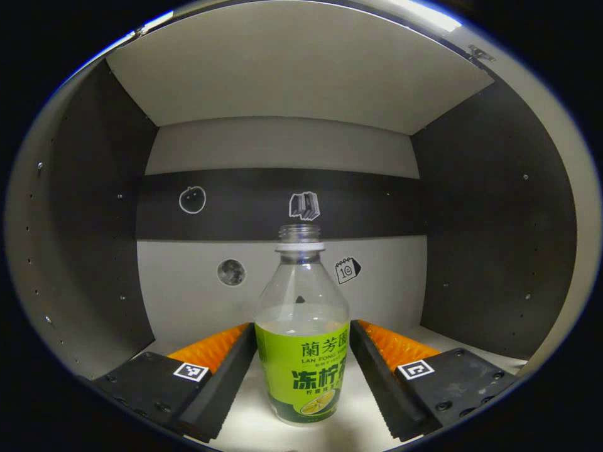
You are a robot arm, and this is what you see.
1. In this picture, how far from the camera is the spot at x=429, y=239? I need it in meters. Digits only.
0.312
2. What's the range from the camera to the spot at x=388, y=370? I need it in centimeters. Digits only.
7.0
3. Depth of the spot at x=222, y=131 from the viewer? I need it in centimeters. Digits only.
28.1
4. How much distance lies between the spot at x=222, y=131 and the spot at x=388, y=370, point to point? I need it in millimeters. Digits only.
379
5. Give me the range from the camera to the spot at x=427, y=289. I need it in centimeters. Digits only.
30.7
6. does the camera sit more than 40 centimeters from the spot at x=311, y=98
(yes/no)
no
